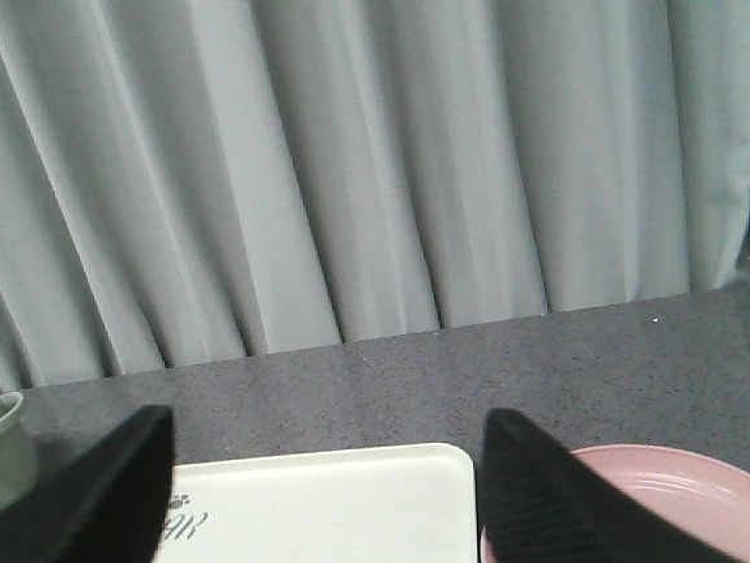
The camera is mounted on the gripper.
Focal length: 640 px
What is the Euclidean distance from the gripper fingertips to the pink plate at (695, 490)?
432 millimeters
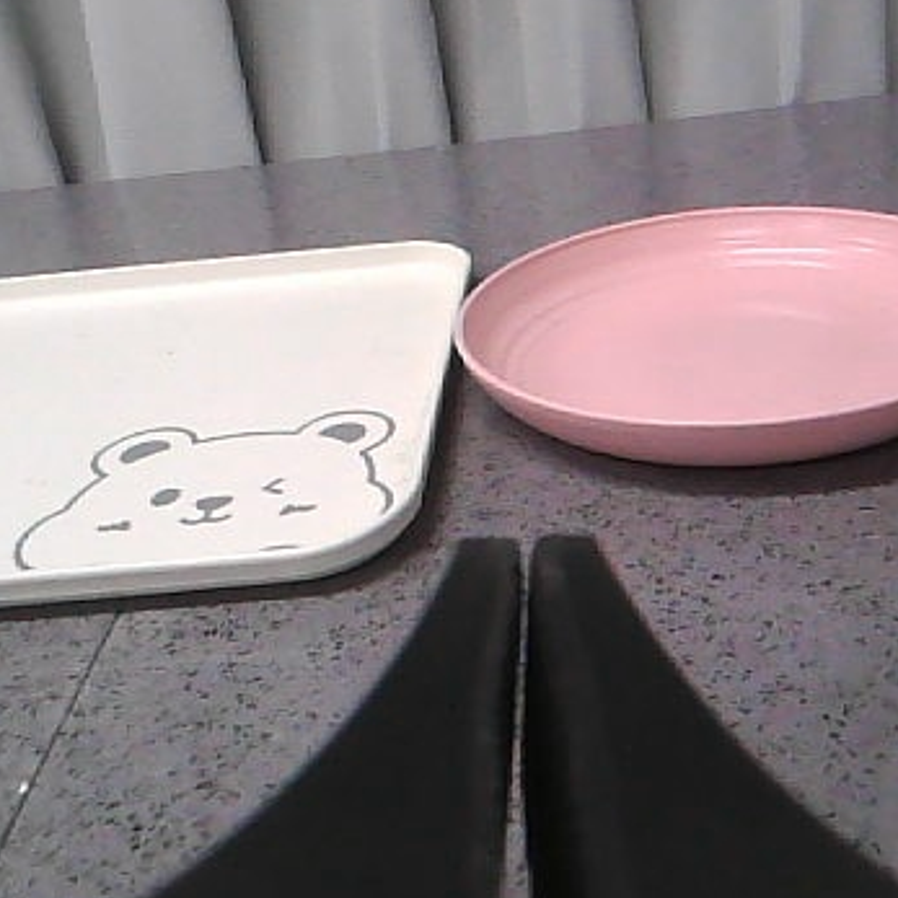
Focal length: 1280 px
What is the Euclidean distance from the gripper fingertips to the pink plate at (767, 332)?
366 millimeters
